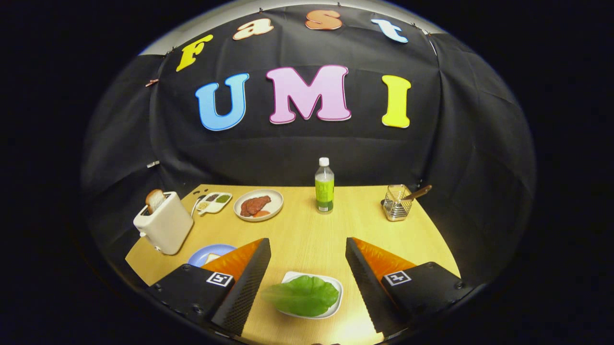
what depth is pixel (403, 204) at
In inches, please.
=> Approximately 16.9 inches
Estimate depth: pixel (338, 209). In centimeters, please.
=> Approximately 54.9 centimeters
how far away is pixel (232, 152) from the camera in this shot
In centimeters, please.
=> Approximately 72.3 centimeters
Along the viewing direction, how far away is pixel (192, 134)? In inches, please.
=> Approximately 26.7 inches
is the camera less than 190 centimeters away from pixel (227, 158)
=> Yep
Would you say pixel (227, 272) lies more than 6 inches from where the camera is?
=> Nope
